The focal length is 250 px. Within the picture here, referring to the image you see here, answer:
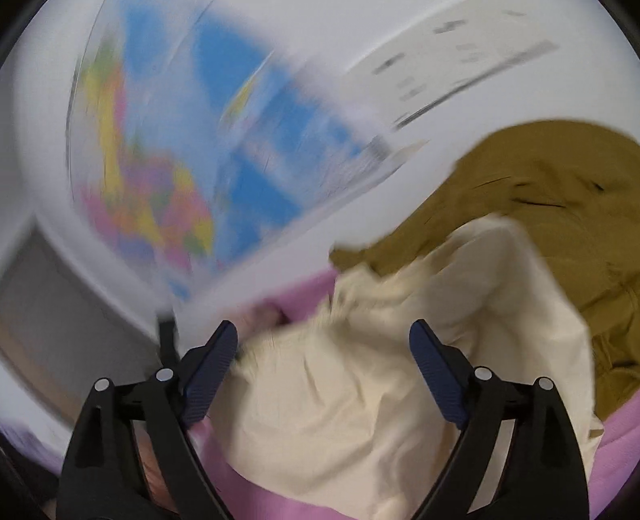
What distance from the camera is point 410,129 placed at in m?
0.249

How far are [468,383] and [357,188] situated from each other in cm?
30.0

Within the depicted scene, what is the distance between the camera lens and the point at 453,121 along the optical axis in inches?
8.80

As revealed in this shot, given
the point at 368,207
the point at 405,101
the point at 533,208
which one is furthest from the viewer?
the point at 368,207

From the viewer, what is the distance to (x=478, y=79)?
0.173m

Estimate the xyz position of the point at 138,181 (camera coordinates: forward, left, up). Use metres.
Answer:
(0.400, 0.379, 0.164)

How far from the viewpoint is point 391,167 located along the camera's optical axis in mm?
294

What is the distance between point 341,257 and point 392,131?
20.2cm

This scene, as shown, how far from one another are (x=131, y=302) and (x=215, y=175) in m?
1.081

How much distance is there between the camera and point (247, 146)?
0.317m

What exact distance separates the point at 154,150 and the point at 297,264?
351 millimetres

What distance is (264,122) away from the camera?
28.5 cm

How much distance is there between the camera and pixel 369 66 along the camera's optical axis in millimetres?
207

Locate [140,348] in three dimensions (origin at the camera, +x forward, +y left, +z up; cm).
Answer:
(118.0, 111.2, -55.1)

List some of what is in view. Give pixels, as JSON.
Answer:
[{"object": "olive-brown garment", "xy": [563, 207]}]

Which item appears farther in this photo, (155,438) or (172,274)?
(172,274)

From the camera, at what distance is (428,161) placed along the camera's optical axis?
10.74 inches

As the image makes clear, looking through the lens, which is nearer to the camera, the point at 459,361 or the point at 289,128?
the point at 459,361
